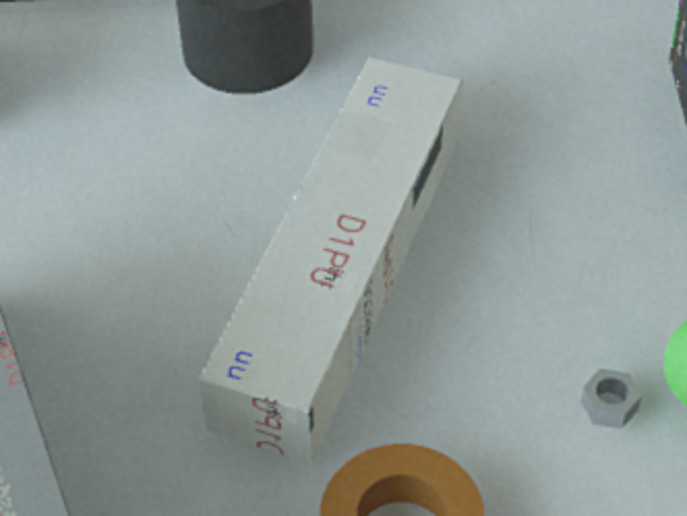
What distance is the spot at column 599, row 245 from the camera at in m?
0.665 m.

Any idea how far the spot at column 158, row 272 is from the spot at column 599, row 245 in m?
0.184 m.

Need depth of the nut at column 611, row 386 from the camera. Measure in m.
0.614 m.

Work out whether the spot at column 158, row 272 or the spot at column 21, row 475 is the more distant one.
The spot at column 158, row 272.

